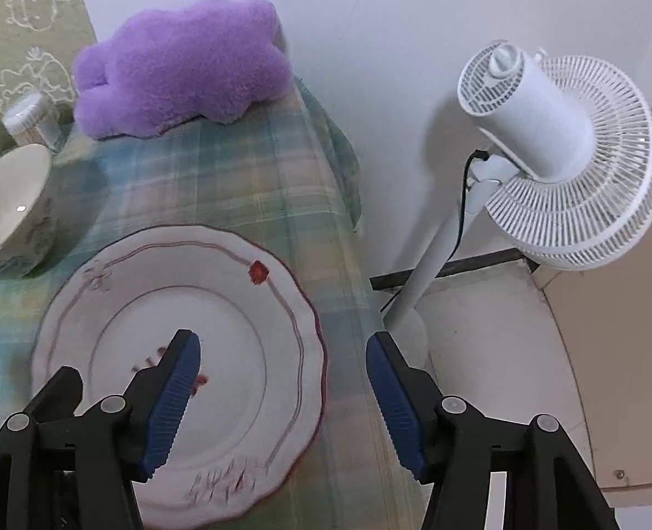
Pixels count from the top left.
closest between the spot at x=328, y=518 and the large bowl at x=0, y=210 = spot at x=328, y=518
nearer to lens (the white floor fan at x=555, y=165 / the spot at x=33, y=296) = spot at x=33, y=296
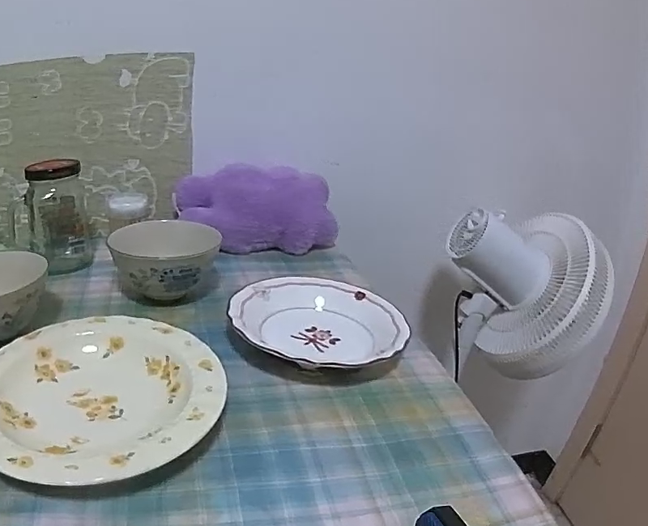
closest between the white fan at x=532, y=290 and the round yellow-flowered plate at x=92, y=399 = round yellow-flowered plate
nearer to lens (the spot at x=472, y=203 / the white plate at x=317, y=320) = white plate at x=317, y=320
